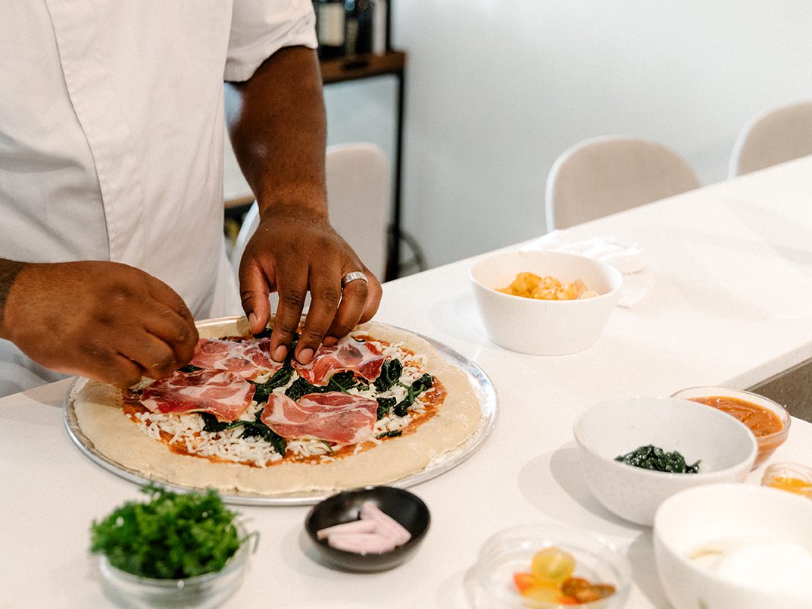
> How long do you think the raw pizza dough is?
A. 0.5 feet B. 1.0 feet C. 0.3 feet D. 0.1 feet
B
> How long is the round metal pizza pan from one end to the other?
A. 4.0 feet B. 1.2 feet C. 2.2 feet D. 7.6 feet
B
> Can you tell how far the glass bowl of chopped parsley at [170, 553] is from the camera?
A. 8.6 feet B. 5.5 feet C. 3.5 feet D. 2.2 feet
C
